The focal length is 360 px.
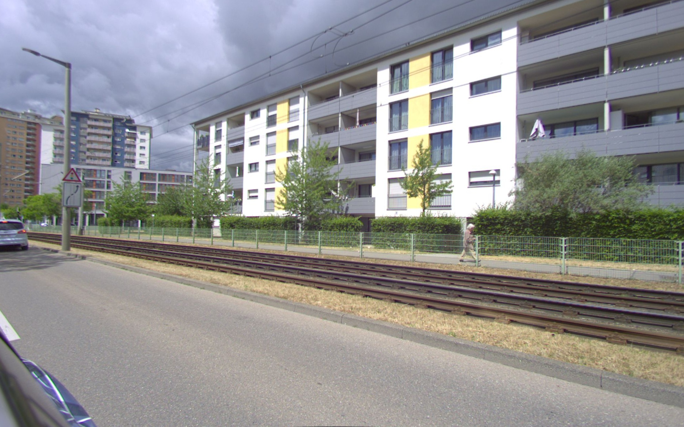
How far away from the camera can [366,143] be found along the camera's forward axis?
28093mm

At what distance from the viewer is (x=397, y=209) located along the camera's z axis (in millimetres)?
25253

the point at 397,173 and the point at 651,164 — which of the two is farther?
the point at 397,173

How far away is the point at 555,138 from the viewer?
19001mm

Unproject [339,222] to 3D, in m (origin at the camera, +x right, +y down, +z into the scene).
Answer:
(0.16, 0.68, 23.06)

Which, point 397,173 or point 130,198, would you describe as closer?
point 397,173

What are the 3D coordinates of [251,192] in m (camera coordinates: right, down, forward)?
(-8.94, -2.04, 37.40)

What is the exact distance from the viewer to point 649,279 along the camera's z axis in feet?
30.2

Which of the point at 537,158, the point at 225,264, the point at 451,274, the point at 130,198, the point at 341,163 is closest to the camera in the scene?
the point at 451,274

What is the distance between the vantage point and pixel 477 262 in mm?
12653

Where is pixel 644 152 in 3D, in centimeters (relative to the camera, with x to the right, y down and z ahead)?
(1443, -275, 1668)

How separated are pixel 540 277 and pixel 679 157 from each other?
535 inches

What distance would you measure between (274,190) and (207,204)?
6537 mm

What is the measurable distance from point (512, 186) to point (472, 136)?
13.2 ft

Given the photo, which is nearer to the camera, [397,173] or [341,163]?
[397,173]

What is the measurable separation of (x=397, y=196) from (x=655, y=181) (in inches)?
543

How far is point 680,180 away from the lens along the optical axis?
15787mm

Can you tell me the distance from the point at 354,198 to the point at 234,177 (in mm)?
17652

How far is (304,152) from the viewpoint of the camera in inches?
1072

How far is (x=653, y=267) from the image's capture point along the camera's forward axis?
36.5 ft

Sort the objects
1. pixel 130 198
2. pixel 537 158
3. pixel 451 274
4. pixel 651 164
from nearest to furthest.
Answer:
1. pixel 451 274
2. pixel 537 158
3. pixel 651 164
4. pixel 130 198

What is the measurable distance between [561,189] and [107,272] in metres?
16.4

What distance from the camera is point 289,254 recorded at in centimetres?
1760
